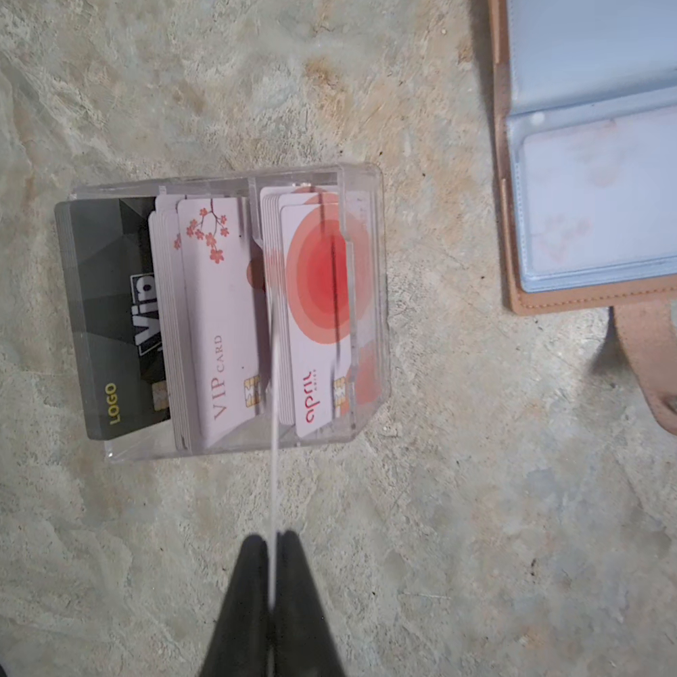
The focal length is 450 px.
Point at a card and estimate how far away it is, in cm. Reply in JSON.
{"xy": [222, 281], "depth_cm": 17.0}
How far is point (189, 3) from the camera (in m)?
0.204
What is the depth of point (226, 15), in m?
0.203
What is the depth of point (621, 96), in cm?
18.2
